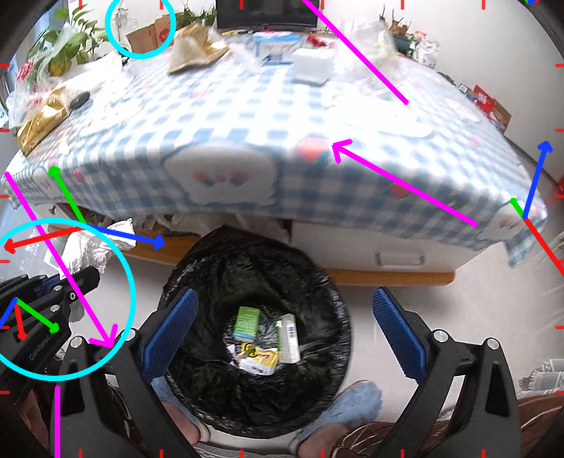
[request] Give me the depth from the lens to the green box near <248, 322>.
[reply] In this image, the depth of the green box near <248, 322> is roughly 45.1 cm.
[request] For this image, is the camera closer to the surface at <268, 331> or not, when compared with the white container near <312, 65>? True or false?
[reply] false
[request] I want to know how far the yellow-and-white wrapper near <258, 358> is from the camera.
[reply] Seen from the camera, the yellow-and-white wrapper near <258, 358> lies at a depth of 44.1 cm.
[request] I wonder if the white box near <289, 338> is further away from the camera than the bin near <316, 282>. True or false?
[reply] true
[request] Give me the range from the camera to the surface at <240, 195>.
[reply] The distance from the camera to the surface at <240, 195> is 19.2 cm.
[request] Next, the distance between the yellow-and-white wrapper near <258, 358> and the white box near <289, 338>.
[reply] The actual distance between the yellow-and-white wrapper near <258, 358> and the white box near <289, 338> is close to 9.3 cm.
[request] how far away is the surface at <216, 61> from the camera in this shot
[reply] Along the camera's viewing axis, the surface at <216, 61> is 27.2 cm out.
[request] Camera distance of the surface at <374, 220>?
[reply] The surface at <374, 220> appears at a camera distance of 20.3 cm.
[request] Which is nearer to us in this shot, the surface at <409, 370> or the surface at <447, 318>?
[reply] The nearer to the camera, of the surface at <409, 370> and the surface at <447, 318>, is the surface at <409, 370>.
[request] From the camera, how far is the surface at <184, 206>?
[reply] The surface at <184, 206> has a depth from the camera of 21.6 cm.
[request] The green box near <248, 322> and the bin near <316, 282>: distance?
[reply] The segment joining the green box near <248, 322> and the bin near <316, 282> has a length of 23.9 cm.
